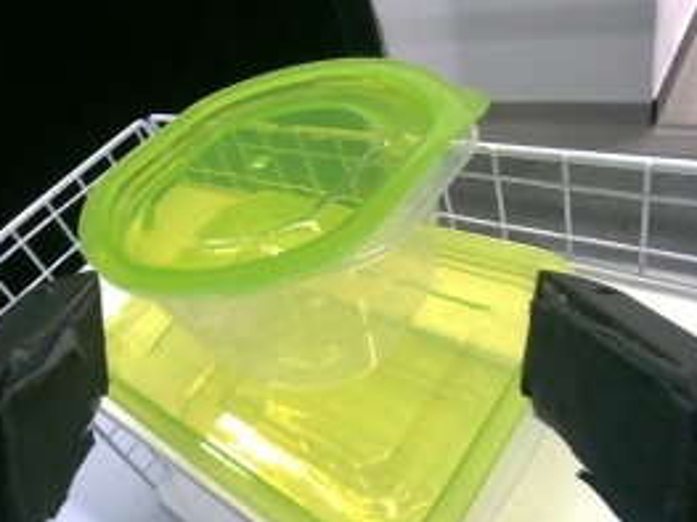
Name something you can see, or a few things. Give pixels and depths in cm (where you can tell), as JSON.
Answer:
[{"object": "flat box", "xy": [396, 446], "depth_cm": 15.3}, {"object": "small tub", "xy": [290, 213]}]

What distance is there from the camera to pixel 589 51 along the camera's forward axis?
157.6 cm

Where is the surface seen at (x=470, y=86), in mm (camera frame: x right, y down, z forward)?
(363, -533, 1833)

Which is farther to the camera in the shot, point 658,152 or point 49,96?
point 658,152

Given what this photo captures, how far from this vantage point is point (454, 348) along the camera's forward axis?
0.574 feet

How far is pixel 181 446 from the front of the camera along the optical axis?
0.164 m

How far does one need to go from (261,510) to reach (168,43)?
142.1 centimetres

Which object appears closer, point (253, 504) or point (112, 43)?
point (253, 504)

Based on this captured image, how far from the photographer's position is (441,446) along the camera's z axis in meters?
0.150

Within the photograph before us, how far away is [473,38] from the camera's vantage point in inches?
67.70

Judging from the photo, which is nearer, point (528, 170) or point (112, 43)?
point (112, 43)

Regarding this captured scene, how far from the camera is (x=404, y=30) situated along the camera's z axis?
181.6 cm

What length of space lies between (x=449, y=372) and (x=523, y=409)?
0.026m

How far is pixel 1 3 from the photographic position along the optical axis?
1.003 meters

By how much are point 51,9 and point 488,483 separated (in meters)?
1.270

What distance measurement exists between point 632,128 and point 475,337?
1.631 meters

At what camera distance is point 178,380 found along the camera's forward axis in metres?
0.189

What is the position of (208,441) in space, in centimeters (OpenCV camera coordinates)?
(-4.1, 5.3, 16.4)
